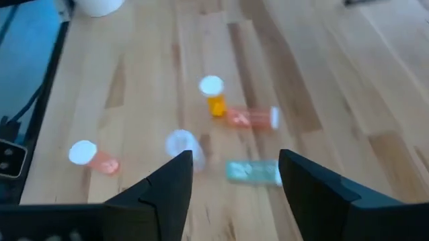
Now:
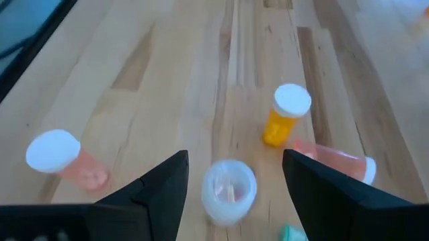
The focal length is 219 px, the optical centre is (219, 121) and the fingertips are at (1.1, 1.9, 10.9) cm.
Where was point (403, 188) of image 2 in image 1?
[305, 122]
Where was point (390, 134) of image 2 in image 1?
[297, 88]
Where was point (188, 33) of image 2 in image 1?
[148, 53]
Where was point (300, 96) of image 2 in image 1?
[216, 82]
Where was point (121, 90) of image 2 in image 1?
[112, 108]
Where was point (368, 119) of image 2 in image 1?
[283, 81]
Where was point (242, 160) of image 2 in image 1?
[200, 131]
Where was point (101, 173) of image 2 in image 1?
[114, 162]
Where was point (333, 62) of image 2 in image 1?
[256, 44]
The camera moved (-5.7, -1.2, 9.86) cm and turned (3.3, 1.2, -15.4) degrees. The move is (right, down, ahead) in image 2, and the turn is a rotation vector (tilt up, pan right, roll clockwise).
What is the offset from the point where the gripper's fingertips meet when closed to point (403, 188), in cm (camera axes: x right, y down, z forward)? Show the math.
In image 1: (305, 122)
Lens distortion: small
Corrected for the turn = (305, 122) rotated by (-3.3, -1.2, 15.4) degrees = (295, 157)
Parallax in x = 295 - 403 = -108 px
Pixels from centre = 295 - 219 = 76 px
Depth = (focal length * move right - pixels from centre * move ahead) / parallax = (219 * (-5.7) - 76 * 9.86) / (-108) = (-1248.3 - 749.36) / (-108) = -1997.66 / (-108) = 18.5 cm
Right of the camera ~ 15.8 cm
Down from the camera ~ 5.8 cm
From the fingertips = (right, down, depth) - fingertips = (15.8, 5.8, 18.5) - (1.1, 1.9, 10.9) = (14.7, 3.9, 7.6) cm
Between the fingers? no
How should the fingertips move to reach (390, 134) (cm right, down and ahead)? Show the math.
In image 1: (297, 88)
Lens distortion: small
Corrected for the turn = (297, 88) rotated by (-3.3, -1.2, 15.4) degrees = (296, 122)
Parallax in x = 296 - 390 = -94 px
Pixels from centre = 296 - 219 = 77 px
Depth = (focal length * move right - pixels from centre * move ahead) / parallax = (219 * (-5.7) - 77 * 9.86) / (-94) = (-1248.3 - 759.22) / (-94) = -2007.52 / (-94) = 21.4 cm
Right of the camera ~ 17.0 cm
Down from the camera ~ 1.3 cm
From the fingertips = (right, down, depth) - fingertips = (17.0, 1.3, 21.4) - (1.1, 1.9, 10.9) = (15.9, -0.6, 10.5) cm
Between the fingers? no
